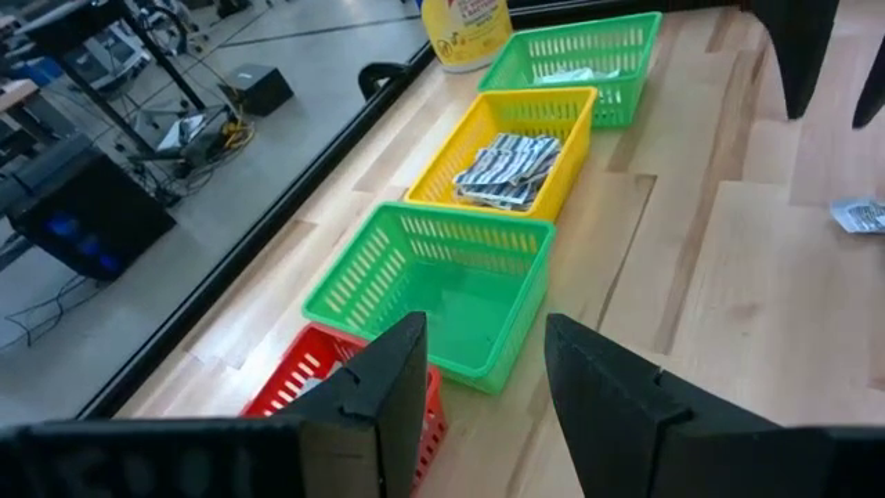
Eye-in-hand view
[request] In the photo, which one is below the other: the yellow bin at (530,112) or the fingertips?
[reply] The fingertips.
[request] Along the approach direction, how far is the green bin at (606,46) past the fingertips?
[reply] Around 39.8 cm.
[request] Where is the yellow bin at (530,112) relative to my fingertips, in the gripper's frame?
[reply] 6.5 cm right, 3.6 cm up and 33.4 cm forward.
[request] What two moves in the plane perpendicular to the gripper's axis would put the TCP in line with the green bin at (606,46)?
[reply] 15.0 cm right and 9.8 cm up.
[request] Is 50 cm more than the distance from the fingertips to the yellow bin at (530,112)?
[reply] Yes.
